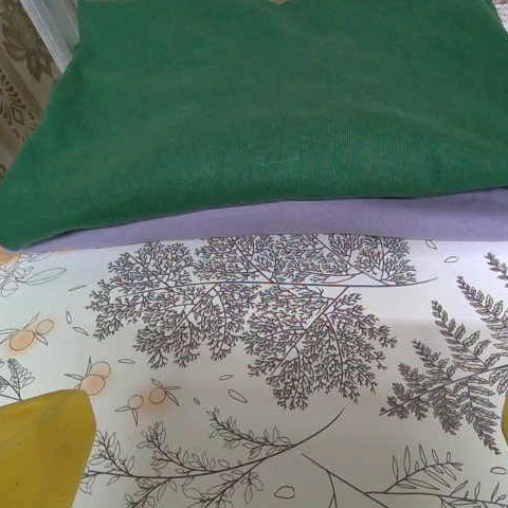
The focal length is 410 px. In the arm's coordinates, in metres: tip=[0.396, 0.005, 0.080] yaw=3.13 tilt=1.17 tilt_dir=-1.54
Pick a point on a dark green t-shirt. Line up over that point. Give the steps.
Dark green t-shirt: at (296, 106)
Spot straight below the gripper: (316, 474)
Gap right in the picture: about 0.002 m
Gap up in the picture: about 0.144 m
Picture right, in the arm's axes = (cos(yaw), sin(yaw)) = (cos(3.13), sin(3.13)) = (-1.000, 0.012)
Picture up, in the arm's axes = (-sin(yaw), cos(yaw)) = (-0.012, -1.000)
Move = gap right * picture right + gap up * picture up = 0.002 * (-1.000, 0.012) + 0.144 * (-0.012, -1.000) = (-0.004, -0.144) m
Target = tip + move = (0.396, 0.005) + (-0.004, -0.144) = (0.392, -0.139) m
Length of the move = sqrt((-0.004)^2 + (-0.144)^2) = 0.144 m
Lined up before the move (within 0.02 m)? 0.144 >= 0.02, so no
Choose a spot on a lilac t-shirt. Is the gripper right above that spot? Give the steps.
Lilac t-shirt: at (370, 217)
Spot straight below the gripper: (316, 474)
Gap right in the picture: about 0.032 m
Gap up in the picture: about 0.100 m
Picture right, in the arm's axes = (cos(yaw), sin(yaw)) = (cos(3.13), sin(3.13)) = (-1.000, 0.012)
Picture up, in the arm's axes = (-sin(yaw), cos(yaw)) = (-0.012, -1.000)
Move = gap right * picture right + gap up * picture up = 0.032 * (-1.000, 0.012) + 0.100 * (-0.012, -1.000) = (-0.033, -0.100) m
Target = tip + move = (0.396, 0.005) + (-0.033, -0.100) = (0.363, -0.095) m
Length of the move = sqrt((-0.033)^2 + (-0.100)^2) = 0.105 m
Lined up (within 0.02 m)? 0.105 >= 0.02, so no
